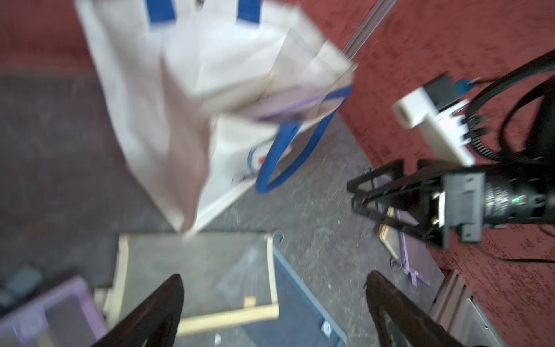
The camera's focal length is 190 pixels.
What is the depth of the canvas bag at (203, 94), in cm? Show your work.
Physical span ~ 34.6 cm
Edges: (112, 123), (340, 52)
Apparent span = sqrt((340 - 112)**2 + (123 - 52)**2) = 239 px
Depth = focal length * physical span / apparent span = 190 * 34.6 / 239 = 27.5 cm
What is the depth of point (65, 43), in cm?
33.0
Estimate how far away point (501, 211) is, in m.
0.175
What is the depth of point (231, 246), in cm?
33.2
